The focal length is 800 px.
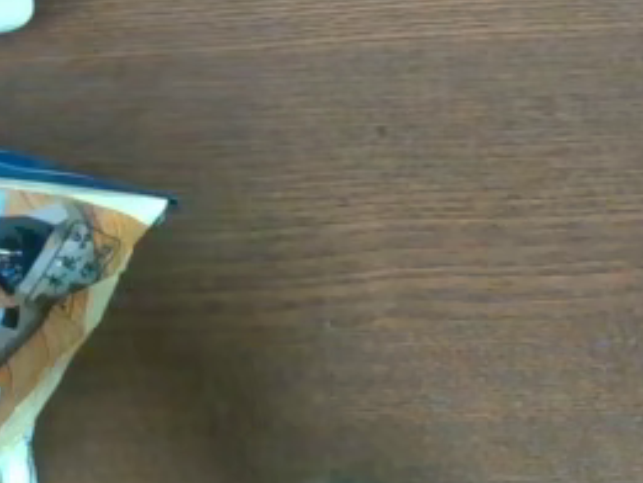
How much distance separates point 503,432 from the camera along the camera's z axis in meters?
0.244

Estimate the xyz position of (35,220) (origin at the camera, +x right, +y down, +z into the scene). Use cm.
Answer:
(-7.2, -0.5, 21.2)

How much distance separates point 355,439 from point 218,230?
0.282ft

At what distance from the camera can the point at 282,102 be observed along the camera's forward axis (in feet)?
0.965

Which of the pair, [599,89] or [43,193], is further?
[599,89]

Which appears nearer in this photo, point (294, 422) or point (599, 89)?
point (294, 422)

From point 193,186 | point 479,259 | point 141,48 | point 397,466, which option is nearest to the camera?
point 397,466

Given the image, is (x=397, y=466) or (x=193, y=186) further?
(x=193, y=186)

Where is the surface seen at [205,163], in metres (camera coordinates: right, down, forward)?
(-0.039, -0.027, 0.289)

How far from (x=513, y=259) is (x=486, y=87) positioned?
66 mm

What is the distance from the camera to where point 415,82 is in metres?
0.291

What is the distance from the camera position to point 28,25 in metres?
0.317

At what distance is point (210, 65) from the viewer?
303 millimetres

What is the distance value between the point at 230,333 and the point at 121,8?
13.4 cm

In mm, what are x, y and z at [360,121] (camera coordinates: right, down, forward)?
(15, -42, 288)

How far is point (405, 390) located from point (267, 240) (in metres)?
0.070

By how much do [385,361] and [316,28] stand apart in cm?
12.7

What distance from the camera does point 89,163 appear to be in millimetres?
294

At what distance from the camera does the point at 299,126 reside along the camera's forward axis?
0.290 meters

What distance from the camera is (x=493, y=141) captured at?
0.280 metres

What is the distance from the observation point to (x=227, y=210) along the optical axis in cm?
28.1

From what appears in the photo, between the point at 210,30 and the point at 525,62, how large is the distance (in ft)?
0.381

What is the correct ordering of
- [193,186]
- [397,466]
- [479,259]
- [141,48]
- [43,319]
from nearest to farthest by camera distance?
[43,319], [397,466], [479,259], [193,186], [141,48]
